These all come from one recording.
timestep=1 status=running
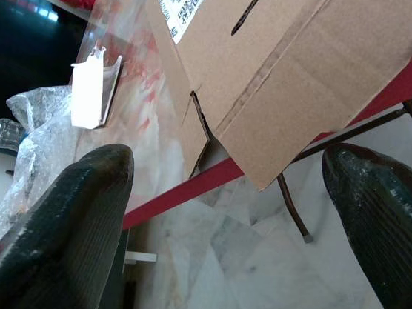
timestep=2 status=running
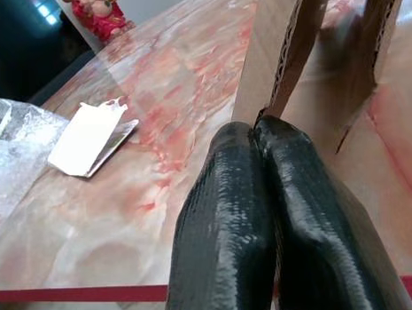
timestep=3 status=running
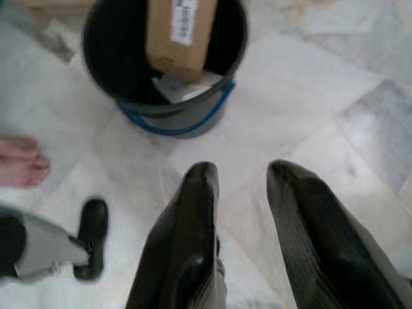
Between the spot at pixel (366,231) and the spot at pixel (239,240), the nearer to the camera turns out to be the spot at pixel (366,231).
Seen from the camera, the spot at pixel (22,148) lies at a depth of sixty-eight centimetres.
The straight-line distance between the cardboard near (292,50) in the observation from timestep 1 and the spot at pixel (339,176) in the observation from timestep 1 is five centimetres.
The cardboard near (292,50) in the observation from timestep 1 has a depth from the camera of ten centimetres.
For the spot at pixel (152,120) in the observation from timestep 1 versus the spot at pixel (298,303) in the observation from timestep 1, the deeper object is the spot at pixel (298,303) in the observation from timestep 1.
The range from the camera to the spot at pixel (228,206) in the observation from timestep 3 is sixty-four centimetres.
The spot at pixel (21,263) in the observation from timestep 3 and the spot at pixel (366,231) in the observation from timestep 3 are forty-four centimetres apart.
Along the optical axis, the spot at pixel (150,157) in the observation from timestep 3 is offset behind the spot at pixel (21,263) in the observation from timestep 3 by thirty-two centimetres.
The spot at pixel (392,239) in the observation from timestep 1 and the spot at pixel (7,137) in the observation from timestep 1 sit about fifty-nine centimetres from each other.
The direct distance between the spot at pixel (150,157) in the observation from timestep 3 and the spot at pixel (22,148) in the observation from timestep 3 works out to thirty-three centimetres.
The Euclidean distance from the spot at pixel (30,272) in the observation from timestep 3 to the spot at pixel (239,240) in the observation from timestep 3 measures forty-one centimetres.
